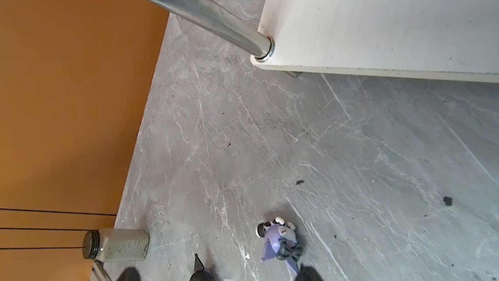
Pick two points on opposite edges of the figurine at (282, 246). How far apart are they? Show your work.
Actual size ~ 3.7 cm
Edge pixels: (265, 250), (298, 243)
Apparent size = sqrt((298 - 265)**2 + (250 - 243)**2) = 34 px
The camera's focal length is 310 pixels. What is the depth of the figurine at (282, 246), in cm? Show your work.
Distance from the camera = focal length * actual size / apparent size = 310 * 3.7 / 34 = 33.7 cm
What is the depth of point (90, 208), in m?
0.700
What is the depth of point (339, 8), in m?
0.299
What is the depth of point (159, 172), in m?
0.599
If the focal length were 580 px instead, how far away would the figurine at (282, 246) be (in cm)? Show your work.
Distance from the camera = focal length * actual size / apparent size = 580 * 3.7 / 34 = 63.1 cm
